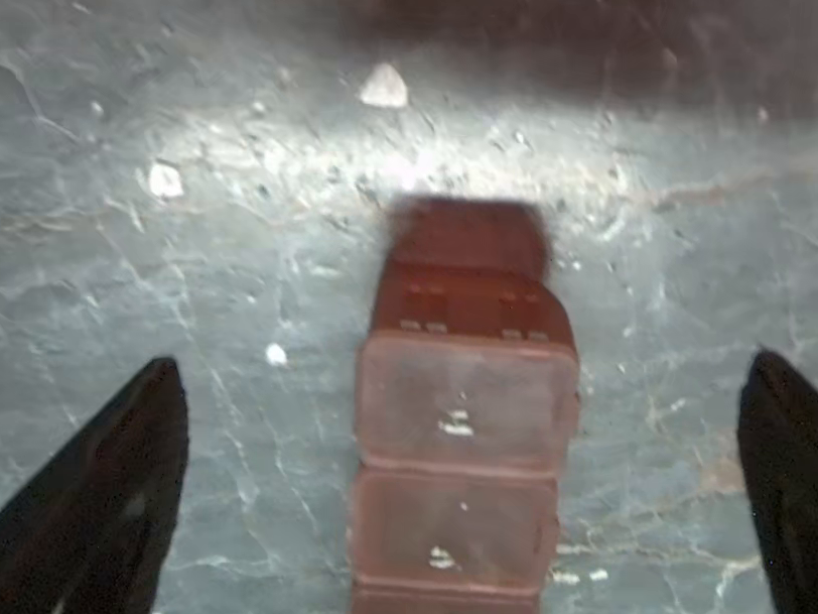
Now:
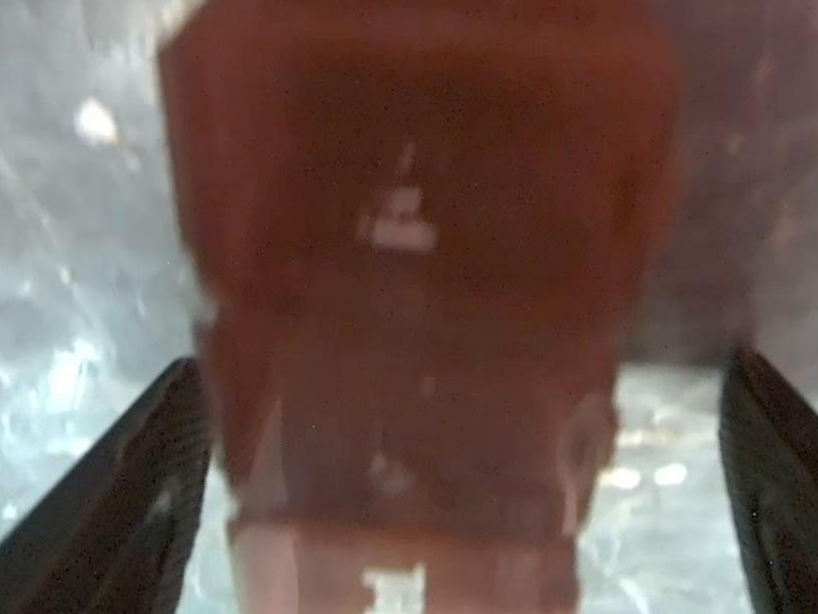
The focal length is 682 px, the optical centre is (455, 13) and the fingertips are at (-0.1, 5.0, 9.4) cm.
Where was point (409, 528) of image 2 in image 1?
[449, 591]
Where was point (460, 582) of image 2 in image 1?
out of view
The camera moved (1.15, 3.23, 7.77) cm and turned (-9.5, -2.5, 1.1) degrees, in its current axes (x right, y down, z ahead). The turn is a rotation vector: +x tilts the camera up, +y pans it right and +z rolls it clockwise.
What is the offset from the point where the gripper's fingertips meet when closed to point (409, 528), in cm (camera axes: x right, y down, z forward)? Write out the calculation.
Match in image 1: (449, 591)
Lens distortion: small, but non-square pixels can throw off triangulation
Depth by eye ≈ 7.2 cm
Right of the camera ≈ -0.5 cm
Down from the camera ≈ 5.1 cm
Offset = (right, down, depth) − fingertips = (-0.5, 5.1, 7.2) − (-0.1, 5.0, 9.4) = (-0.4, 0.1, -2.2) cm
Between the fingers? yes
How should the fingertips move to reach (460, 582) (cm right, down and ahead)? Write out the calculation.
Match in image 1: out of view, so can't triangulate
Depth by eye ≈ 7.5 cm
Right of the camera ≈ 0.1 cm
Down from the camera ≈ 5.9 cm
Offset = (right, down, depth) − fingertips = (0.1, 5.9, 7.5) − (-0.1, 5.0, 9.4) = (0.2, 0.9, -1.9) cm
Between the fingers? yes
